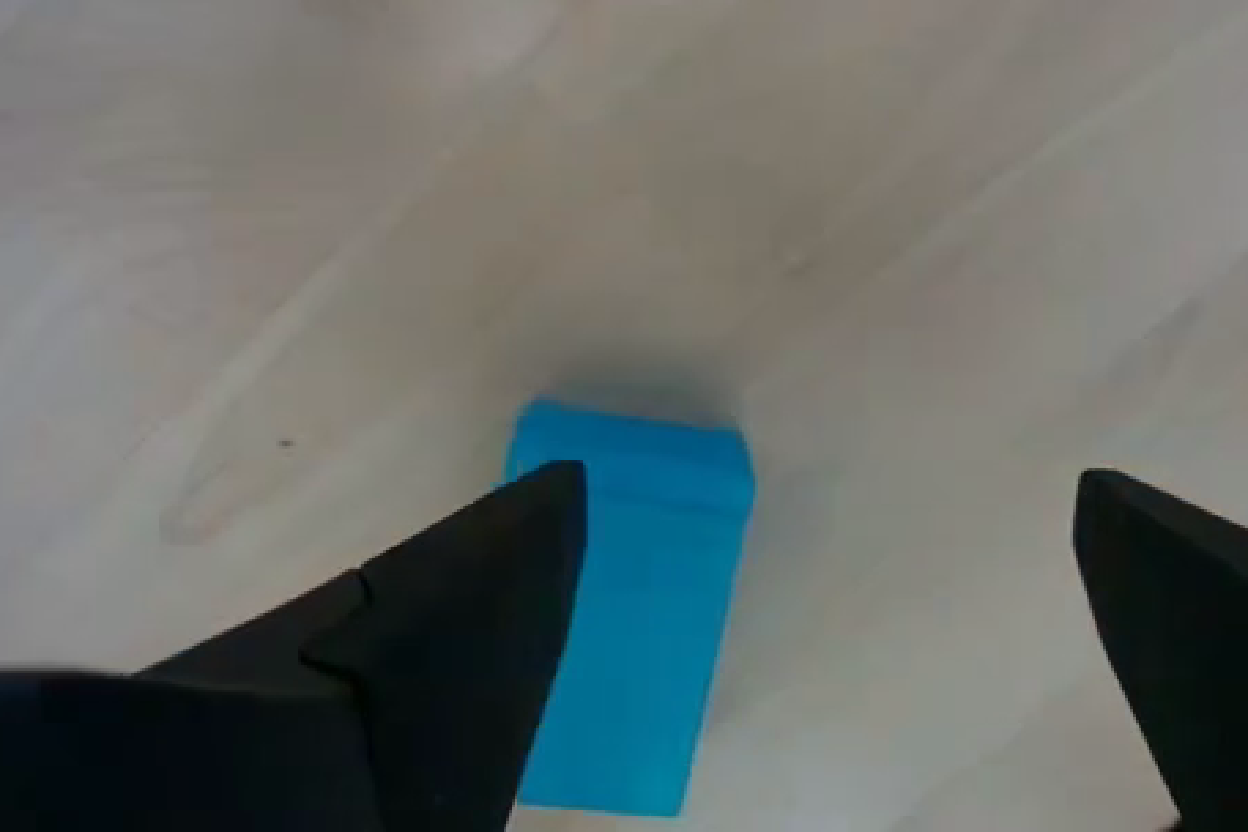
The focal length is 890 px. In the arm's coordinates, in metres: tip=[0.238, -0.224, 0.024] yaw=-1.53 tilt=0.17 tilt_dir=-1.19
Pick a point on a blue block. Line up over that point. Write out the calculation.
Blue block: at (636, 606)
Spot straight below the gripper: (777, 411)
Gap right in the picture ≈ -0.023 m
Gap up in the picture ≈ -0.020 m
Picture right, in the arm's axes = (cos(yaw), sin(yaw)) = (cos(-1.53), sin(-1.53)) = (0.041, -0.999)
Picture up, in the arm's axes = (-sin(yaw), cos(yaw)) = (0.999, 0.041)
Move = gap right × picture right + gap up × picture up = -0.023 × (0.041, -0.999) + (-0.020) × (0.999, 0.041) = (-0.021, 0.022) m
New position = tip + move = (0.238, -0.224) + (-0.021, 0.022) = (0.217, -0.202) m
Length of the move = √((-0.021)² + 0.022²) = 0.030 m
Lined up already (within 0.02 m)? 0.030 ≥ 0.02, so no
